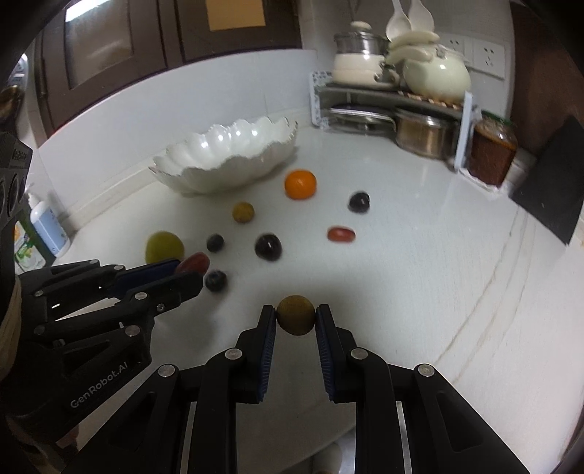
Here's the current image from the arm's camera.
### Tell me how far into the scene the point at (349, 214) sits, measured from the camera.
10.7 in

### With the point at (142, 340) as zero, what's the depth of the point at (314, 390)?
2.7 in

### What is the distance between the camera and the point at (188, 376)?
2.7 in

